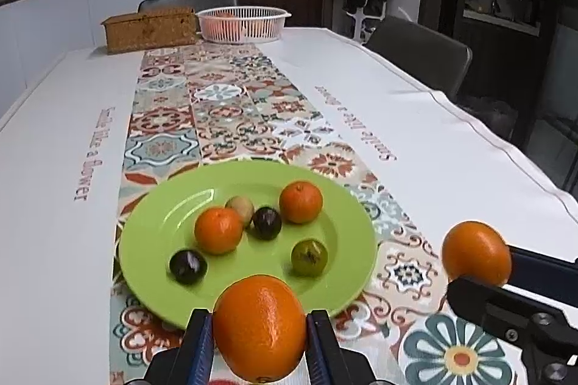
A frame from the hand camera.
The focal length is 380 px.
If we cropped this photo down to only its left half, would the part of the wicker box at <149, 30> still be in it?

yes

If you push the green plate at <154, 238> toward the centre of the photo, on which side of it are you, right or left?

left

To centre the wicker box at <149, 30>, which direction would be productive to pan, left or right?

left

